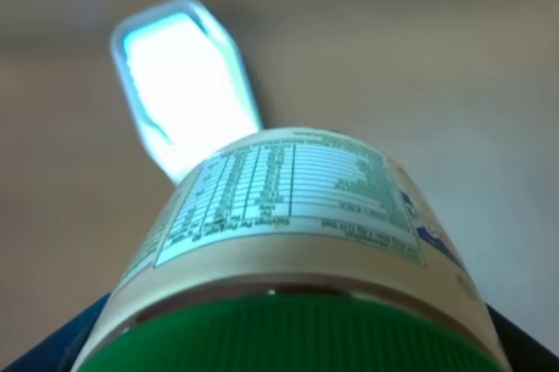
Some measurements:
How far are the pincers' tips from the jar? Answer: 0.031 meters.
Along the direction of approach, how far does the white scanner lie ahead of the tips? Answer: 0.299 meters.
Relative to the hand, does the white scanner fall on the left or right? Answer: Left.
